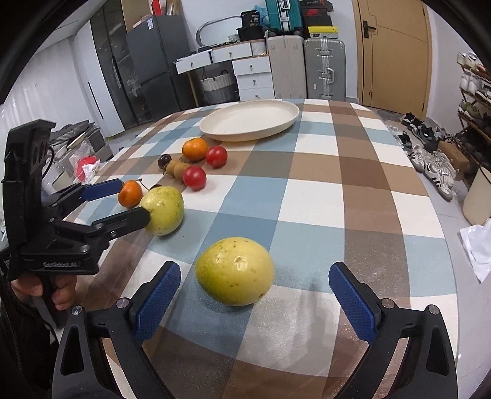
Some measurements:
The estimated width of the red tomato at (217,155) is 0.031 m.
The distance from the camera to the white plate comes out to 0.360 m.
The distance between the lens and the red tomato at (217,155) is 0.243 m.
